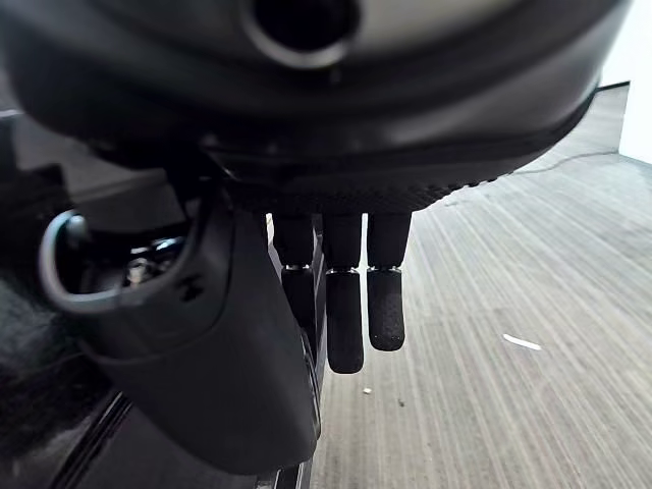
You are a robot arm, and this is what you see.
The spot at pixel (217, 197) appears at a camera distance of 6.0 cm.
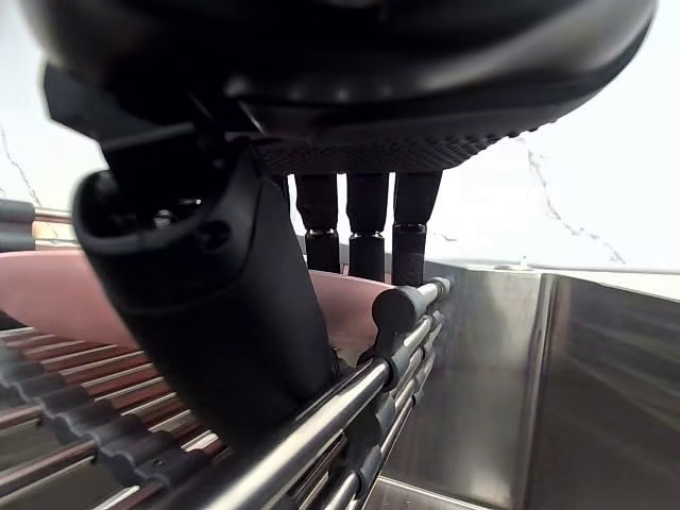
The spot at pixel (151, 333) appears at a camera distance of 5.4 cm.
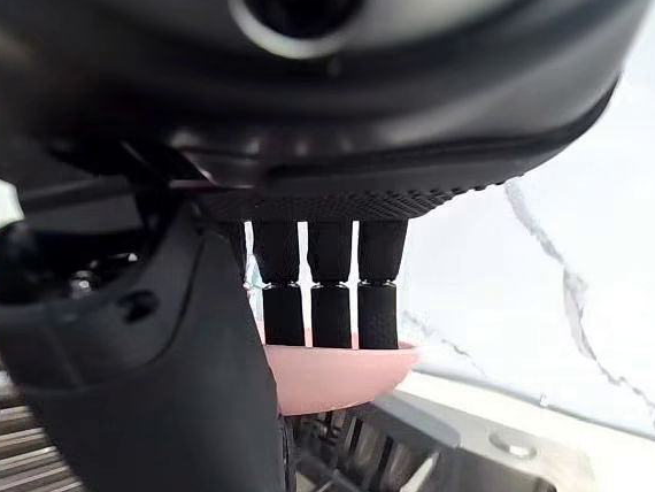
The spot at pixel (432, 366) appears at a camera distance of 43.4 cm.
